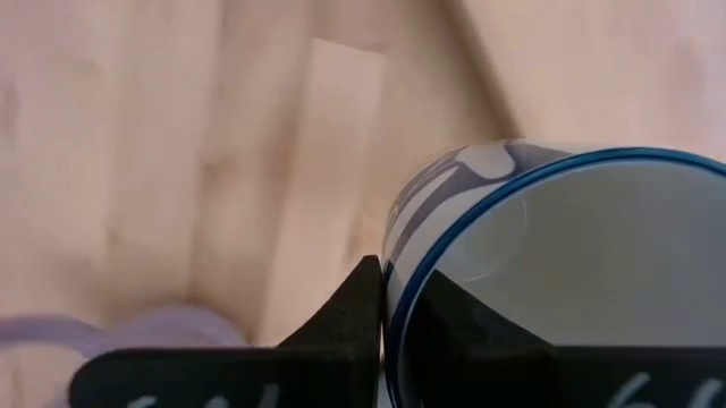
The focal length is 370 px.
Tell me how far into the scene point (x=40, y=317) sits, measured from the camera.
Answer: Point (x=40, y=317) has a depth from the camera of 20.9 centimetres.
What is the depth value of point (x=178, y=391)?
Answer: In camera coordinates, point (x=178, y=391) has a depth of 3.5 centimetres.
What distance is point (x=382, y=111) from the camera at?
Answer: The depth of point (x=382, y=111) is 21.8 centimetres.
What's the spatial distance between point (x=178, y=391) and point (x=697, y=169)?
Answer: The direct distance between point (x=178, y=391) and point (x=697, y=169) works out to 10.3 centimetres.
